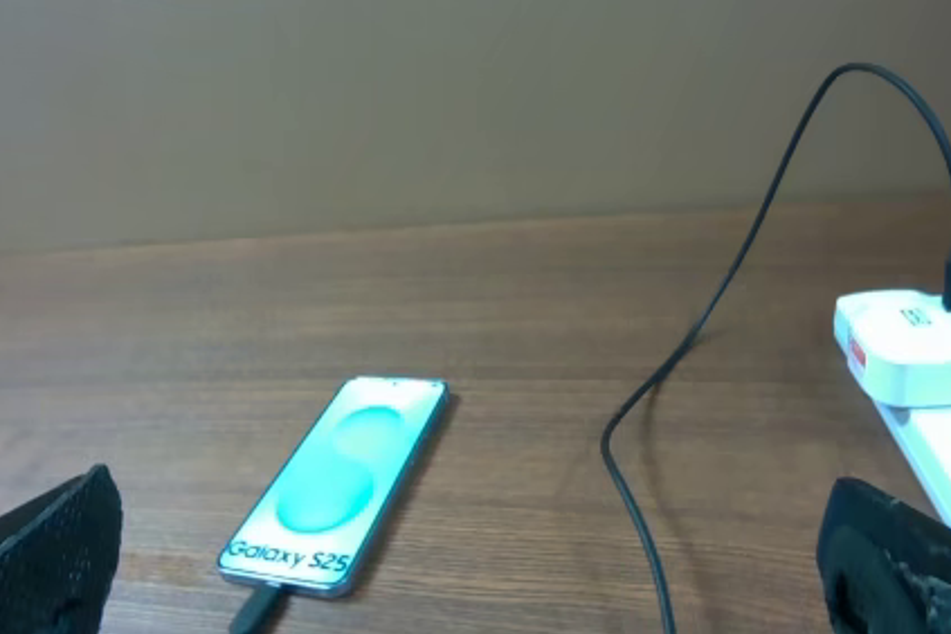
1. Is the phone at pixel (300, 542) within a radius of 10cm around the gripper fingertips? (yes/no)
No.
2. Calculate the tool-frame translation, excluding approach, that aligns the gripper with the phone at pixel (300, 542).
7.9cm to the left, 19.2cm down.
